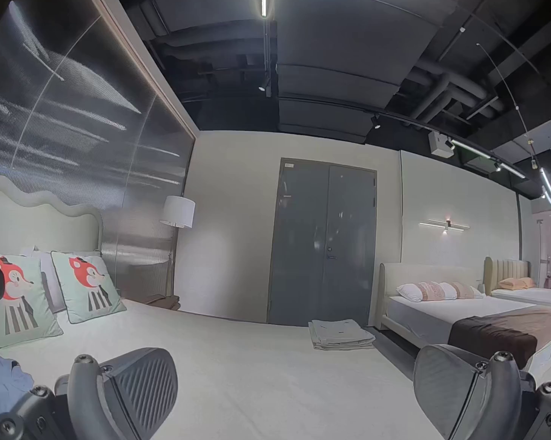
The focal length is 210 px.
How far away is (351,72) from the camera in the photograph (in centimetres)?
178.4

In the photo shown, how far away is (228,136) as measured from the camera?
10.411ft

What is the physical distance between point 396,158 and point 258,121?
2.278 metres

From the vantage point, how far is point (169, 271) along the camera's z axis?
264.1cm

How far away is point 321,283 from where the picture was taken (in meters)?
2.741

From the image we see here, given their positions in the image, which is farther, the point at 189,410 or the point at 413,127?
the point at 413,127

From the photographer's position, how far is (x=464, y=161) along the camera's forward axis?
9.663 ft

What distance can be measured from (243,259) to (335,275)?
1.275m

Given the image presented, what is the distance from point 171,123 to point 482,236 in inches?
210.43

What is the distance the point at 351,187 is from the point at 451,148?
5.229ft

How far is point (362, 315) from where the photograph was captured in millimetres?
2631

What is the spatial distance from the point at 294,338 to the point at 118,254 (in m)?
1.757

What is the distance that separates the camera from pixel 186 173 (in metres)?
3.071

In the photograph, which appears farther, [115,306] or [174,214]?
[174,214]

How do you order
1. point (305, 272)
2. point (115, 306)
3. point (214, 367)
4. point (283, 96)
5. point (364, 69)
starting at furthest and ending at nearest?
point (305, 272) > point (283, 96) > point (364, 69) > point (115, 306) > point (214, 367)

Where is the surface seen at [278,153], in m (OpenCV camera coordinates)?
(0.031, -0.990, 3.086)

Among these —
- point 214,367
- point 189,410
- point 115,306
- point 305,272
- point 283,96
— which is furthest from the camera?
point 305,272

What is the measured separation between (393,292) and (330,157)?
2122 millimetres

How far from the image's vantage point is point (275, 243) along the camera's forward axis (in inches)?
112.41

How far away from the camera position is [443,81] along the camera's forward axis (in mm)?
1967

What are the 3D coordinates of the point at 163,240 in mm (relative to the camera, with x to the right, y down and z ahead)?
(-1433, 229, 2518)

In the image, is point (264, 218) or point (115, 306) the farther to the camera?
point (264, 218)

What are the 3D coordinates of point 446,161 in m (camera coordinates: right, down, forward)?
(3.080, -1.191, 3.022)
